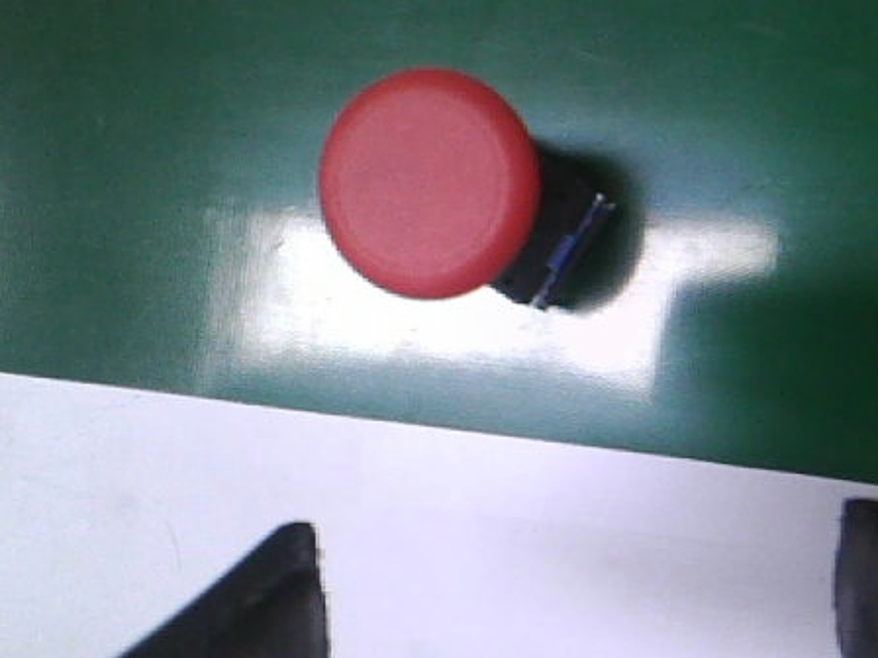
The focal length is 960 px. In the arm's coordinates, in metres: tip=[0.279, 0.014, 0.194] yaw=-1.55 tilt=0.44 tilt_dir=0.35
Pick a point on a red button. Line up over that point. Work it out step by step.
Red button: at (430, 169)
Spot straight below the gripper: (681, 455)
Gap right in the image ≈ -0.031 m
Gap up in the image ≈ 0.060 m
Image right, in the arm's axes = (cos(yaw), sin(yaw)) = (cos(-1.55), sin(-1.55)) = (0.021, -1.000)
Image up, in the arm's axes = (-sin(yaw), cos(yaw)) = (1.000, 0.021)
Move = gap right × image right + gap up × image up = -0.031 × (0.021, -1.000) + 0.060 × (1.000, 0.021) = (0.059, 0.032) m
Target = tip + move = (0.279, 0.014) + (0.059, 0.032) = (0.338, 0.046) m
Distance to move = √(0.059² + 0.032²) = 0.067 m
Lined up already (within 0.02 m)? 0.067 ≥ 0.02, so no
